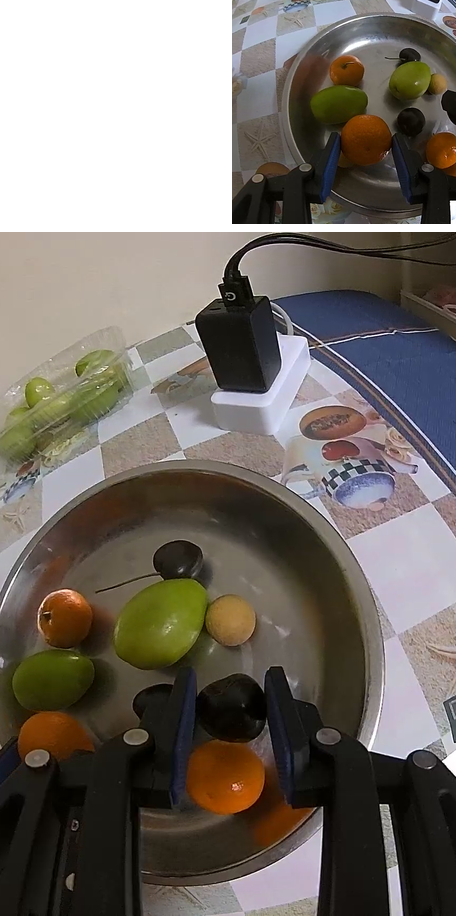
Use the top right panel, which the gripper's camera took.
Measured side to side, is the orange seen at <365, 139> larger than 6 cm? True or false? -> false
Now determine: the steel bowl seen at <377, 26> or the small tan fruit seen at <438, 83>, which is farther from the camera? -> the steel bowl
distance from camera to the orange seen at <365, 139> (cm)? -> 10.9 cm
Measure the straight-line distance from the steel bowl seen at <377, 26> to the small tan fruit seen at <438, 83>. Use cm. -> 10.8 cm
